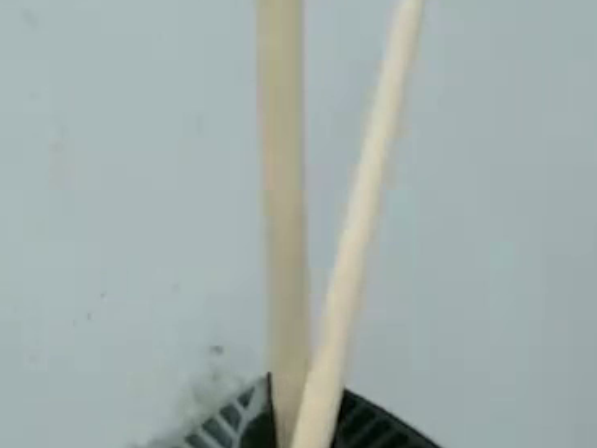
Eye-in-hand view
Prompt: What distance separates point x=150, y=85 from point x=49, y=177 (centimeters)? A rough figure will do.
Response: 5 cm

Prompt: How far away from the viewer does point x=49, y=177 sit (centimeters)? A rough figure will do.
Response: 26 cm

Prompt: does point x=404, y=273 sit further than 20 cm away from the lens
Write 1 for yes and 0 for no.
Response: 1

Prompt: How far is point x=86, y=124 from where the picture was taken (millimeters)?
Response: 256 mm

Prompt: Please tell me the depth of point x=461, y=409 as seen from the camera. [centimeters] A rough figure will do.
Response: 32 cm

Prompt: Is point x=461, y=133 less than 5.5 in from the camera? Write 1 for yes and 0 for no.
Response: 0

